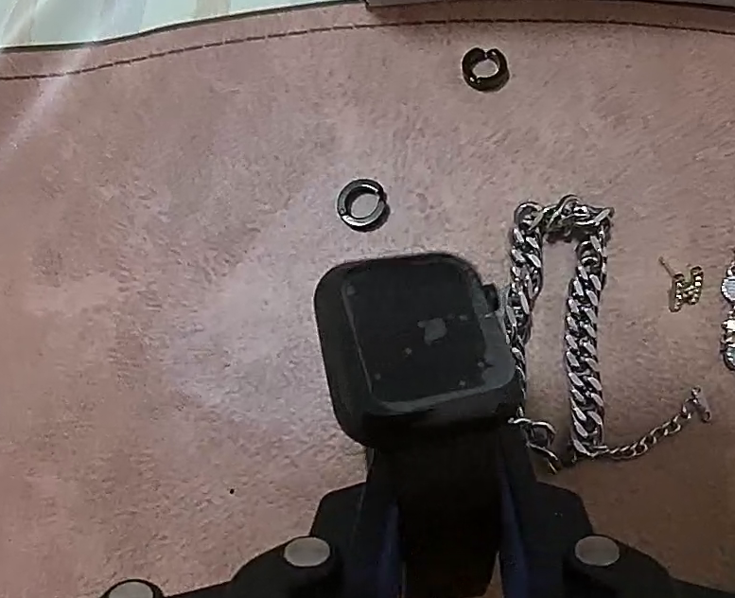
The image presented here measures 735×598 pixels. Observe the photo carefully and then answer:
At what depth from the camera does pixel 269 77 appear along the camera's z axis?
16.9 centimetres

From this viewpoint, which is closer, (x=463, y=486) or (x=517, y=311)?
(x=463, y=486)

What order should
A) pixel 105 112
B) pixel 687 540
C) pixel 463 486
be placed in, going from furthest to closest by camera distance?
pixel 105 112 → pixel 687 540 → pixel 463 486

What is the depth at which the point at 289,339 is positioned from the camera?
0.154 m

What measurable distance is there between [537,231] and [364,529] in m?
0.093

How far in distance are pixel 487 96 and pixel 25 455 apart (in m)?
0.182

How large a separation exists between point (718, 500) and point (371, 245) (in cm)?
11.9

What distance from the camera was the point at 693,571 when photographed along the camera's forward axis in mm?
128

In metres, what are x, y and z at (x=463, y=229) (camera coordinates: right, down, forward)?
(0.026, -0.019, 0.152)

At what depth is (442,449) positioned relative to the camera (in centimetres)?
9.9

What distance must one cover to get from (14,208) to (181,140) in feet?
0.226

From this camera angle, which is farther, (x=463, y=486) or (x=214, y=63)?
(x=214, y=63)

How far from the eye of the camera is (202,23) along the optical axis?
177 mm

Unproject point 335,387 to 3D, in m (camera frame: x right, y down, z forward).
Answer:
(-0.006, 0.015, 0.101)

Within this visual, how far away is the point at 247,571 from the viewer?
7.7 centimetres

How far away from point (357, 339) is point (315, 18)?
11.9 cm

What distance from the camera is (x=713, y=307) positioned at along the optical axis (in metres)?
0.139

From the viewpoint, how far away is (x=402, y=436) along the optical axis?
96 mm

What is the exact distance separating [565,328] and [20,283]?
0.171 metres

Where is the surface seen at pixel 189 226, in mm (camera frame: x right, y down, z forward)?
(-52, -21, 164)

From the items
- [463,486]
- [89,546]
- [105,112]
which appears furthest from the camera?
[105,112]

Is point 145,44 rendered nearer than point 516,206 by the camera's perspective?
No

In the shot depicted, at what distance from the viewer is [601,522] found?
0.134 metres
